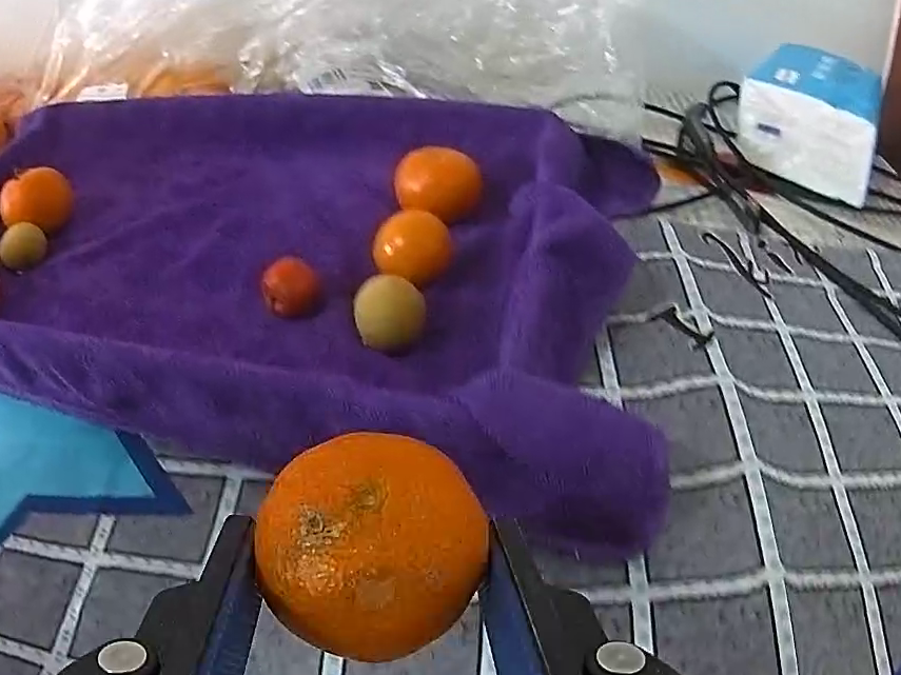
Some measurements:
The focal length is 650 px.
In the picture, is moving to the tissue pack from the centre a move away from or towards the left edge?
a. towards b. away from
b
Reading the picture like a line of English text, which of the larger orange at <372, 549> or the tissue pack would you reach first?
a. the tissue pack b. the larger orange
b
If the camera's near clipping plane were pushed steadily outward, which of the tissue pack or the larger orange at <372, 549> would get clipped first?
a. the larger orange b. the tissue pack
a
